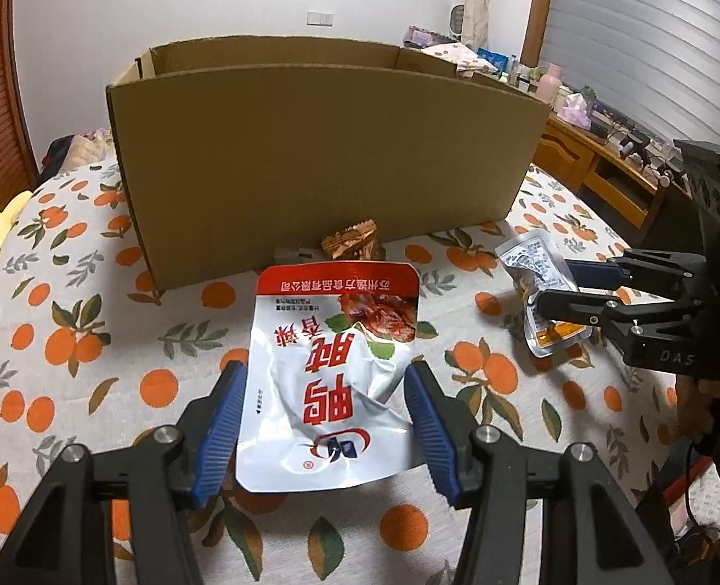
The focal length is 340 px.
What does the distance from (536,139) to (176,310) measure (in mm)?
298

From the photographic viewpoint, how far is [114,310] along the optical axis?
0.16 metres

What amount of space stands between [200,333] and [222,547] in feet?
0.36

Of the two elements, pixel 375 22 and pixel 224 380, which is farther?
pixel 375 22

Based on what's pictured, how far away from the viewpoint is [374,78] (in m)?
0.14

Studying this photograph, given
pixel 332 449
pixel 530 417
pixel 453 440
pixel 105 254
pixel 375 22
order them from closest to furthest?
pixel 453 440 < pixel 332 449 < pixel 530 417 < pixel 105 254 < pixel 375 22

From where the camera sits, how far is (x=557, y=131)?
1154mm

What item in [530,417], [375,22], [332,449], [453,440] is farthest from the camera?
[375,22]

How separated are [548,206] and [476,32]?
1989 millimetres

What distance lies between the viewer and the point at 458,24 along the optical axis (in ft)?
5.69

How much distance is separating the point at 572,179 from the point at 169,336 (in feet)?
4.95

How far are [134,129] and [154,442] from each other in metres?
0.12

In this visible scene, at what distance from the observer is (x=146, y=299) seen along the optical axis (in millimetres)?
170

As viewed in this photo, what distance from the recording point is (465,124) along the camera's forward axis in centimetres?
19.0

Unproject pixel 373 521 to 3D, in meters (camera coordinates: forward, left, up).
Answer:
(0.115, -0.008, -0.094)

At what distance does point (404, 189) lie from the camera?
211 millimetres

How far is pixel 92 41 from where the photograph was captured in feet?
3.20

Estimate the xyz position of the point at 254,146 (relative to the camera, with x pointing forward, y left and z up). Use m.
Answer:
(0.141, 0.048, 0.068)

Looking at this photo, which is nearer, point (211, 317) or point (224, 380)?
point (224, 380)

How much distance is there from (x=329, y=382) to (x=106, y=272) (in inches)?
6.92

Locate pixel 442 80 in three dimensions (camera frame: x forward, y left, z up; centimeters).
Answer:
(15.7, -4.9, 11.7)

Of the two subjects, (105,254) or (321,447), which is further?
(105,254)

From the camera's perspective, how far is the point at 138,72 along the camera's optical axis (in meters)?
0.15
